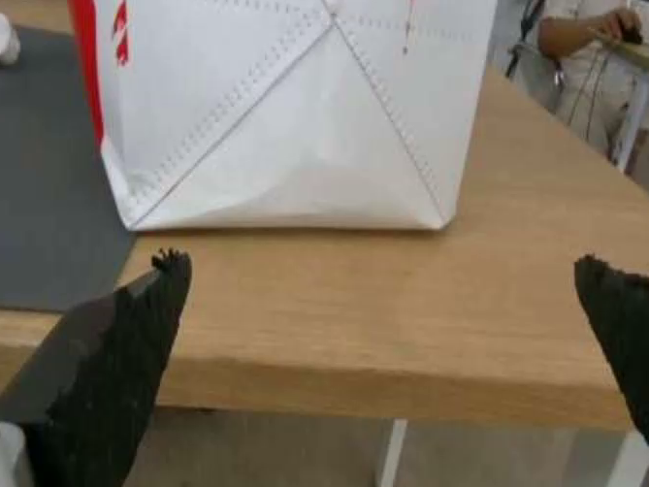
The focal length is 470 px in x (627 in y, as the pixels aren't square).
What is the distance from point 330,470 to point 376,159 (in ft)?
3.29

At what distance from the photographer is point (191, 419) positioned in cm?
122.7

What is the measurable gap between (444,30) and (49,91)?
0.33 m

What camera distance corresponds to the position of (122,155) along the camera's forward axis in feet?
0.85

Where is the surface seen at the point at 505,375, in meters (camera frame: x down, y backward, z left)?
(0.047, -0.216, -0.085)

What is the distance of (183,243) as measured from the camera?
0.26 metres

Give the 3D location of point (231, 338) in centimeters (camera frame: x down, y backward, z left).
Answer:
(3.2, -21.2, 4.1)

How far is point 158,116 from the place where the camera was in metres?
0.25

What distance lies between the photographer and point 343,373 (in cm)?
20.8

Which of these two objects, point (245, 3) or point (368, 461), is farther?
point (368, 461)

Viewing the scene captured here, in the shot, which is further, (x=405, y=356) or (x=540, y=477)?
(x=540, y=477)

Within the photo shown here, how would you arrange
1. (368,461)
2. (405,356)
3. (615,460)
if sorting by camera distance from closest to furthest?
(405,356), (615,460), (368,461)

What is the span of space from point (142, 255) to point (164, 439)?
1034mm

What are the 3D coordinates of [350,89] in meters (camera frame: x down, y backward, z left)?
(-0.062, -0.257, -0.015)

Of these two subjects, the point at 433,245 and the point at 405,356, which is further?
the point at 433,245

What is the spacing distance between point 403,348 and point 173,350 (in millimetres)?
103

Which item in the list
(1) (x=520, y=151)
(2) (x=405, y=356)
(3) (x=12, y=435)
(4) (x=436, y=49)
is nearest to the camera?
(3) (x=12, y=435)

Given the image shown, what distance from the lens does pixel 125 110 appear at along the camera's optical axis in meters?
0.25

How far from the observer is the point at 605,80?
1604 mm

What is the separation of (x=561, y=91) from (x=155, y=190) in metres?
1.81

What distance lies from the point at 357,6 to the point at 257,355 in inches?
5.55

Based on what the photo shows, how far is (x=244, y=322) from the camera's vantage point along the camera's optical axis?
0.22 m

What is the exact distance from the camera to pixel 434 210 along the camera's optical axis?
296 millimetres
